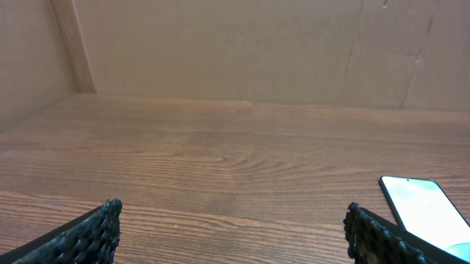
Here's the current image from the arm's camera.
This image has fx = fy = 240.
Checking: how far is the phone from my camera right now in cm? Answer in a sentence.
In this image, the depth of the phone is roughly 28.7 cm.
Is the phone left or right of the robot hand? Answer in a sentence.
Measured against the claw, the phone lies right.
